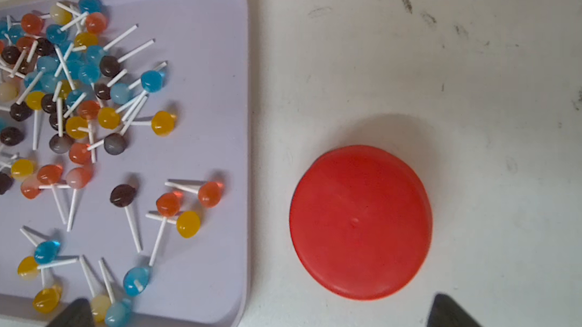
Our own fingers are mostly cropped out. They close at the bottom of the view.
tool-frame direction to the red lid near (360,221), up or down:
down
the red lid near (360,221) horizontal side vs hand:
right
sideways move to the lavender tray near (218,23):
0.024 m left
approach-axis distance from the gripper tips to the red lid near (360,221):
0.070 m
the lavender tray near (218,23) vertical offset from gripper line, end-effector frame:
0.030 m up
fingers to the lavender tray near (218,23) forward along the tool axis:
0.181 m
